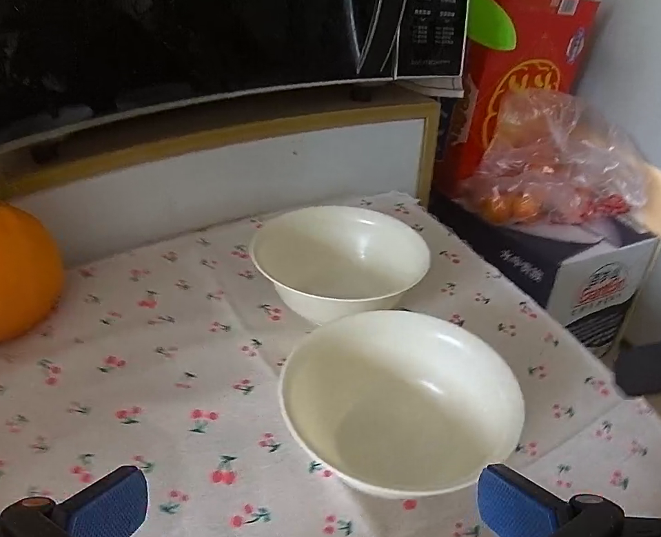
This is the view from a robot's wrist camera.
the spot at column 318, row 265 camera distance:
38 centimeters
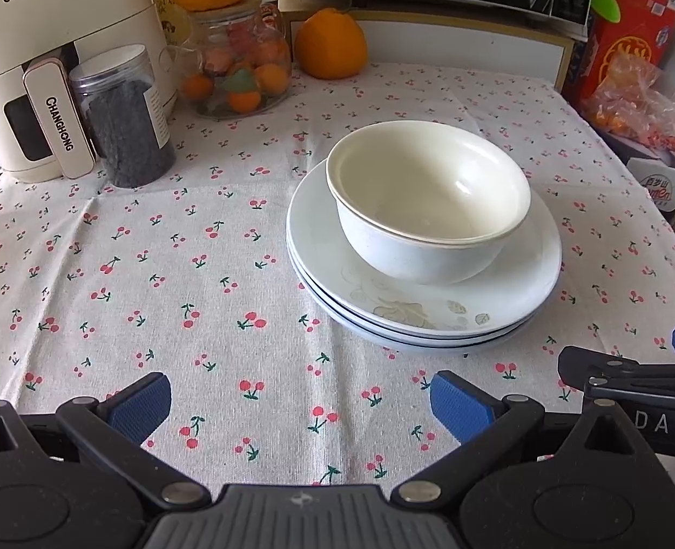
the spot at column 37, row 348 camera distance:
22 centimeters
